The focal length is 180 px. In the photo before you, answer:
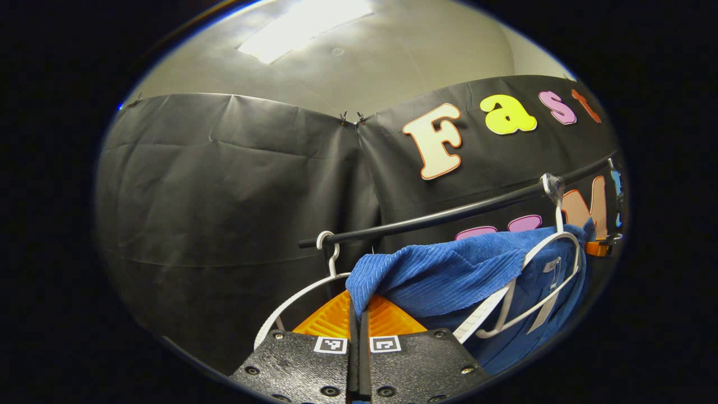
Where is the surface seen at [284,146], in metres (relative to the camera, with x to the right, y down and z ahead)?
(-0.242, -0.219, 0.527)

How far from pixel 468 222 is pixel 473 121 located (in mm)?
442

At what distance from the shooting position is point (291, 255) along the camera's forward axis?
0.419m

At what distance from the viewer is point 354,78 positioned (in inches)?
50.37

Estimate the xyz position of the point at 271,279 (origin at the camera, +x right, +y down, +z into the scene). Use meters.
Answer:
(-0.209, 0.202, 0.361)

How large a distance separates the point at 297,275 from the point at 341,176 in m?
0.425

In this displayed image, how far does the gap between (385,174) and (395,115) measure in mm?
365

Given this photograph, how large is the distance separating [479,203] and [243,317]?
517 millimetres

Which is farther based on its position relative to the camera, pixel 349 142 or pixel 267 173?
pixel 349 142

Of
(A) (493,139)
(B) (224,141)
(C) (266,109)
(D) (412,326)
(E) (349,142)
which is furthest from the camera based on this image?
(E) (349,142)

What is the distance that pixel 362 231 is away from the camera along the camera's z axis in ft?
0.817

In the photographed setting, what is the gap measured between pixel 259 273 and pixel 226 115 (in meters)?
0.543

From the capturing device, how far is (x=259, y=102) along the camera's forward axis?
500 mm

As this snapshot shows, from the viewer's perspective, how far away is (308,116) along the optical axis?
669 millimetres

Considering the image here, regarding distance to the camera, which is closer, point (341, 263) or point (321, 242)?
point (321, 242)

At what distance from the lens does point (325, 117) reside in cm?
75.2

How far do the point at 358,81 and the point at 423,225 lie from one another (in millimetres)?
1727

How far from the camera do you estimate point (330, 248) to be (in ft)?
0.982

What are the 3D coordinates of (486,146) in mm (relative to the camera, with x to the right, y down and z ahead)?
(451, -232, 481)

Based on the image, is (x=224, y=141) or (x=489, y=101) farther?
(x=489, y=101)

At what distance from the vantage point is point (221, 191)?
34.0 cm

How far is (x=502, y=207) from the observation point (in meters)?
0.161

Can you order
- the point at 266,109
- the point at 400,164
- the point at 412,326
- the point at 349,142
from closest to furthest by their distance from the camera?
the point at 412,326
the point at 266,109
the point at 400,164
the point at 349,142
